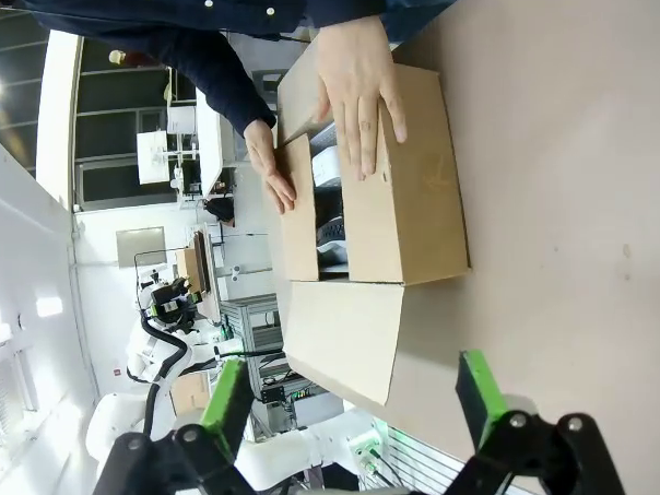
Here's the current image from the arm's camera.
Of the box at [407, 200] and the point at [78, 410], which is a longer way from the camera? the point at [78, 410]
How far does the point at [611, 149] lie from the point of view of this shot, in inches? 10.7 inches
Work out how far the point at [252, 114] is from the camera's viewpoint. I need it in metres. 0.656 metres
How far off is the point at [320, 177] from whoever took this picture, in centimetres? 57.9 centimetres
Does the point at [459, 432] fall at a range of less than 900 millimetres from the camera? yes
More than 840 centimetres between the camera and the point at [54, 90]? no
